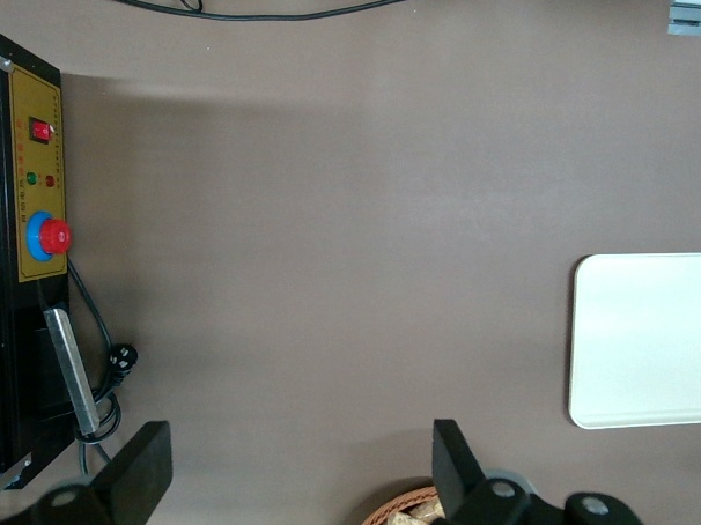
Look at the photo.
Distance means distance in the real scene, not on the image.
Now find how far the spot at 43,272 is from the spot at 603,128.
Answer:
72.3cm.
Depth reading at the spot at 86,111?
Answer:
54.8cm.
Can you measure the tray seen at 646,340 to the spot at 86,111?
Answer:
82.2cm.
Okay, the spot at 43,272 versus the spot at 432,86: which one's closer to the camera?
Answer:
The spot at 43,272.
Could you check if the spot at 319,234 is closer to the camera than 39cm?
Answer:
No.
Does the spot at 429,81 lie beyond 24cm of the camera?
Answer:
Yes.
